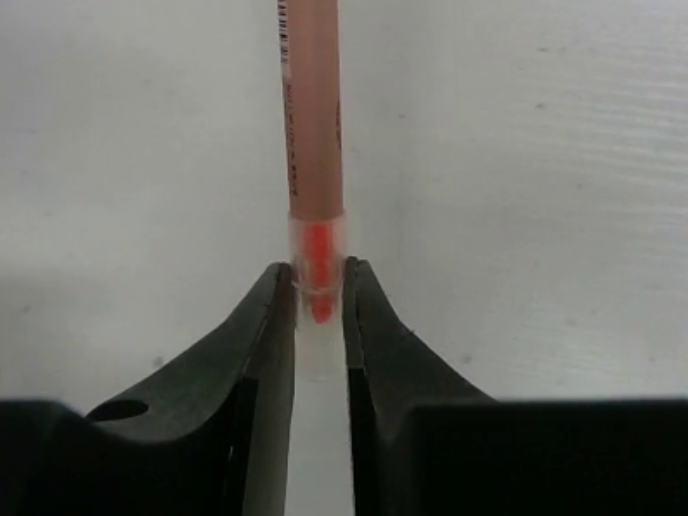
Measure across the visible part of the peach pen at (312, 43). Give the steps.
Real size ≈ 1.0 cm
Edges: (281, 45), (336, 43)
Size in the image = √((336 - 281)² + (45 - 43)²) = 55 px
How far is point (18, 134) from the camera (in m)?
0.290
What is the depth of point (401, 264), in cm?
24.1
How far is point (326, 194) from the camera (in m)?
0.137
